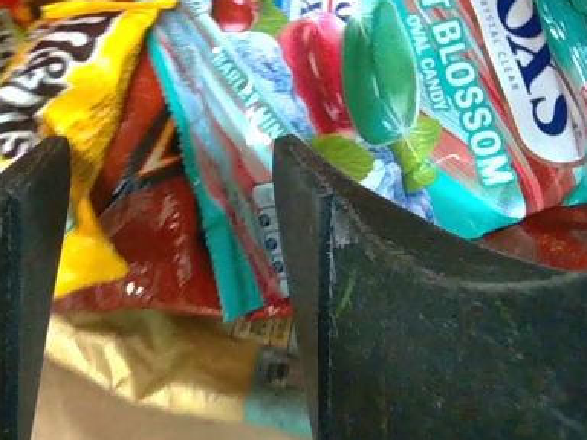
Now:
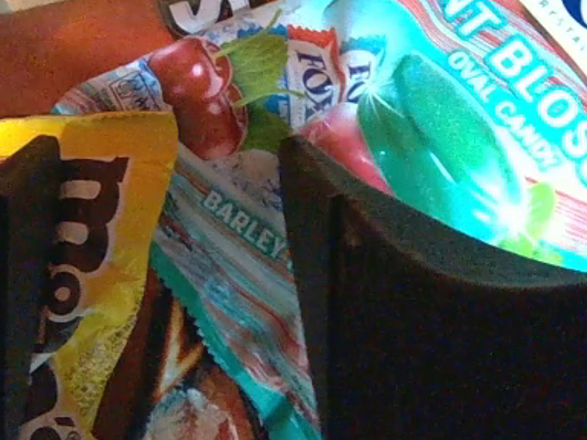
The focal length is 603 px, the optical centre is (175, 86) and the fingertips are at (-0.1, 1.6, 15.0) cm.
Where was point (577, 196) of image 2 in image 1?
[454, 133]
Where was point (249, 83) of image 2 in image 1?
out of view
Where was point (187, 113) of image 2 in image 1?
out of view
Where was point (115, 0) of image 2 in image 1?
out of view
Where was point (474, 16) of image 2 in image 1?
out of view
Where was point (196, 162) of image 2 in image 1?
[216, 30]
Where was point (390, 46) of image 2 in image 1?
out of view
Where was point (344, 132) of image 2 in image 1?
[330, 38]
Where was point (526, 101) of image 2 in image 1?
[442, 63]
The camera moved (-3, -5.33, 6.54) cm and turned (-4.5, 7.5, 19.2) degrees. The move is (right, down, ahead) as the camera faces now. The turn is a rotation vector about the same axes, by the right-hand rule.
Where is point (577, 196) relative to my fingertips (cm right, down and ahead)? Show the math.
In image 1: (454, 133)
Lens distortion: small
Without the rotation = (454, 133) rotated by (4.5, -7.5, -19.2) degrees = (357, 8)
Shift in x = 357 - 577 = -220 px
Pixels from centre = 357 - 175 = 182 px
Depth = (focal length * move right - pixels from centre * move ahead) / shift = (603 * (-3) - 182 * 6.54) / (-220) = (-1809 - 1190.28) / (-220) = -2999.28 / (-220) = 13.6 cm
Right of the camera = (x - centre x) * depth / focal length = (577 - 175) * 13.6 / 603 = 9.1 cm
Down from the camera = (y - centre y) * depth / focal length = (196 - 86) * 13.6 / 603 = 2.5 cm
From the fingertips = (right, down, depth) - fingertips = (9.1, 2.5, 13.6) - (-0.1, 1.6, 15.0) = (9.2, 0.9, -1.4) cm
Between the fingers? no
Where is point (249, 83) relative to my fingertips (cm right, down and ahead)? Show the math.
In image 1: out of view, so can't triangulate
Depth ~ 15.0 cm
Right of the camera = (x - centre x) * depth / focal length = (249 - 175) * 15.0 / 603 = 1.8 cm
Down from the camera = (y - centre y) * depth / focal length = (83 - 86) * 15.0 / 603 = -0.1 cm
From the fingertips = (right, down, depth) - fingertips = (1.8, -0.1, 15.0) - (-0.1, 1.6, 15.0) = (1.9, -1.7, 0.0) cm
Between the fingers? maybe
